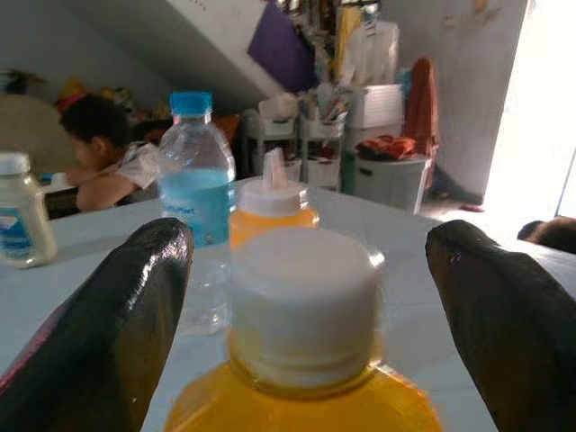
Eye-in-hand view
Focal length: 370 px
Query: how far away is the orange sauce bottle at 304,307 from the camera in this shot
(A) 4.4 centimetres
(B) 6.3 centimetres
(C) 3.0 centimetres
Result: B
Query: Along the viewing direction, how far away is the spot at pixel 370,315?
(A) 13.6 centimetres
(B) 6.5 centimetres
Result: B
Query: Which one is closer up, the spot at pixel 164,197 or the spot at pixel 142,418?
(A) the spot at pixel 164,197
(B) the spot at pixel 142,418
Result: B
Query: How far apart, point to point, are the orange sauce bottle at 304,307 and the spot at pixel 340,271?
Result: 1.0 centimetres.
